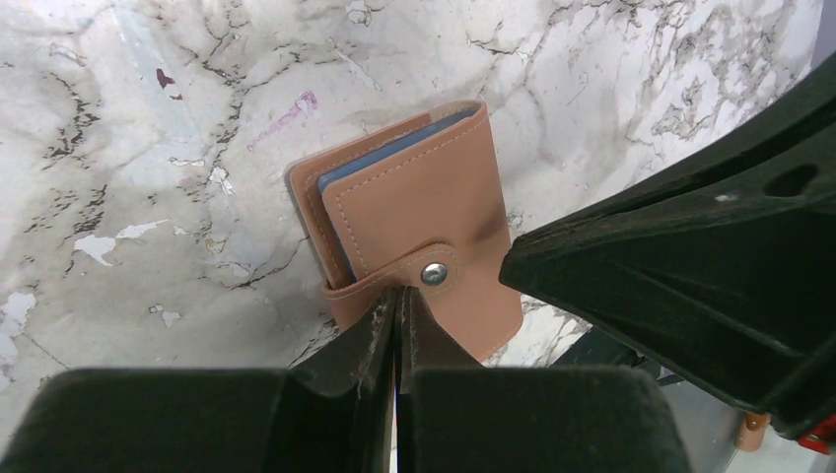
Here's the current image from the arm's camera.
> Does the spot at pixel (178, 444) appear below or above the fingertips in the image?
below
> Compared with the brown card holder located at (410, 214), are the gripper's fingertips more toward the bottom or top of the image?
bottom
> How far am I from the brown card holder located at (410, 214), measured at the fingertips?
approximately 29 mm
